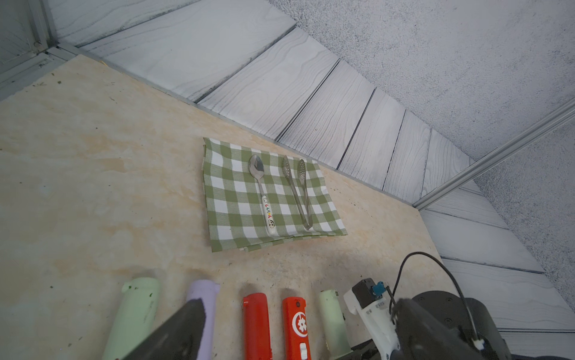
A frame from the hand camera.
### Determine whether the spot at (253, 31) is located at a distance greater than 0.8 metres from the camera.
no

### For this image, determine the depth of the spot at (112, 208). Reply in plain English.
0.285 metres from the camera.

### Which lies at a shorter distance from the camera: the spot at (480, 264) or the spot at (489, 25)? Reply in plain English.
Looks like the spot at (489, 25).

